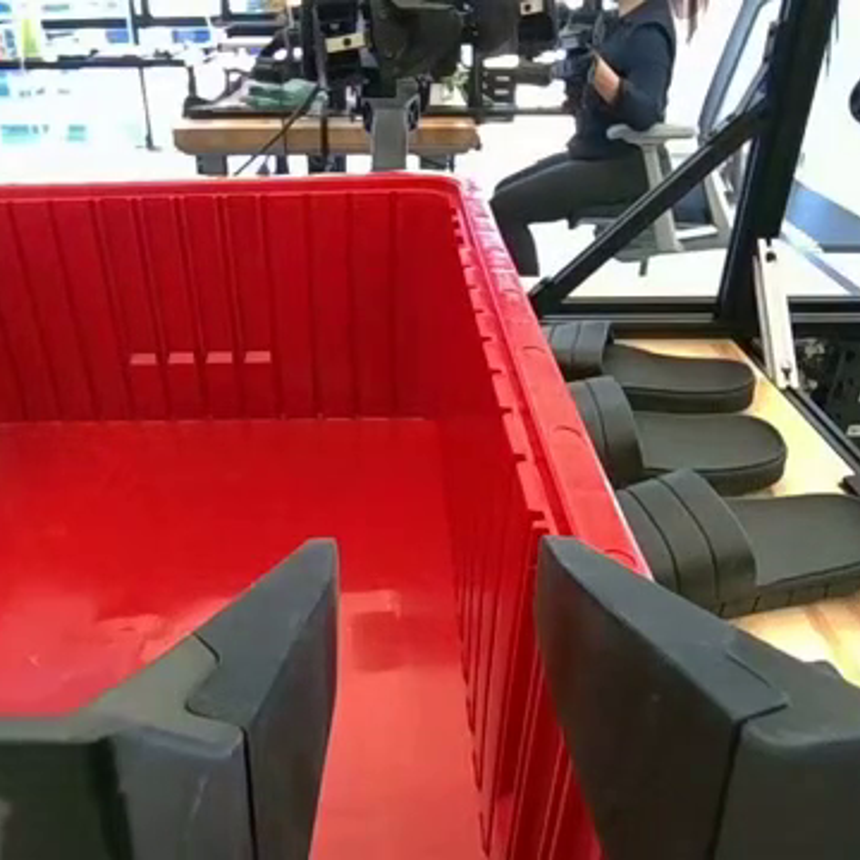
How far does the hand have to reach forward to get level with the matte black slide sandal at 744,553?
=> About 29.4 cm
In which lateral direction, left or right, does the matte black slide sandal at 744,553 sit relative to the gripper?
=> Right
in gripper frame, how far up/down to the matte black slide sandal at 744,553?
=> Down by 15.6 cm
